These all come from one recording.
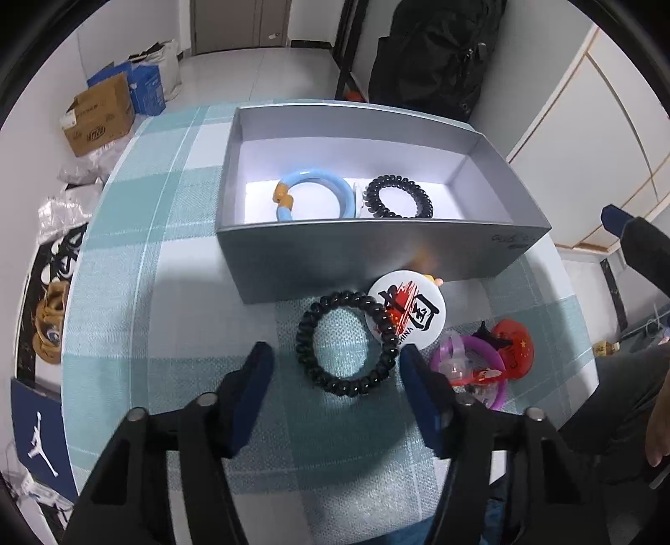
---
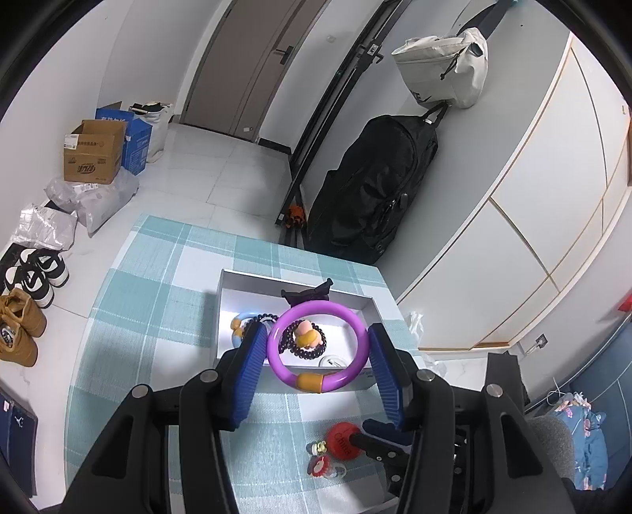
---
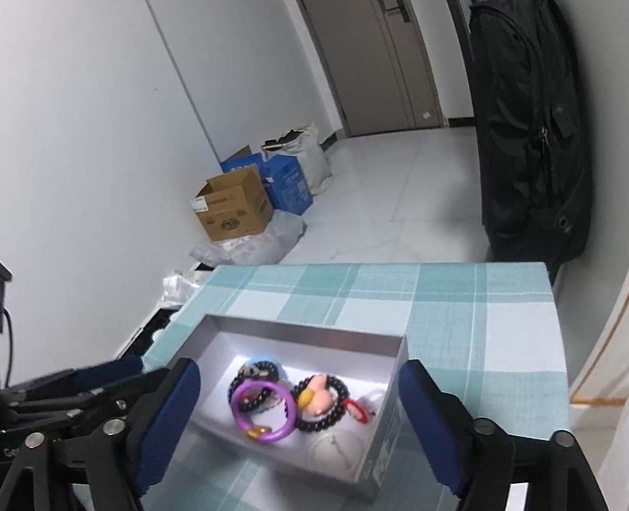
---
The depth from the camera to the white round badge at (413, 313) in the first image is 0.122 m.
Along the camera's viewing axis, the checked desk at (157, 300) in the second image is 0.222 m out.
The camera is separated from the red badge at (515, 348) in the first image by 0.139 m.
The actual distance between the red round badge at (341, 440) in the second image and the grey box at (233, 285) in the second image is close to 0.188 m.
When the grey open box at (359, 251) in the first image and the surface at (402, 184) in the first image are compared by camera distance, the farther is the surface at (402, 184) in the first image.
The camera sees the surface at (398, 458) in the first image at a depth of 0.108 m.
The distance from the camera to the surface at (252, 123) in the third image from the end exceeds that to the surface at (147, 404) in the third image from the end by 0.032 m.
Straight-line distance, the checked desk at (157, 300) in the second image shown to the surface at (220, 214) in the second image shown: 0.983 m.
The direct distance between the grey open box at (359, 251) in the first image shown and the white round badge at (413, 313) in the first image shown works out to 0.041 m.
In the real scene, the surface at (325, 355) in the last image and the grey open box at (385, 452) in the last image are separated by 0.092 m, point to point.
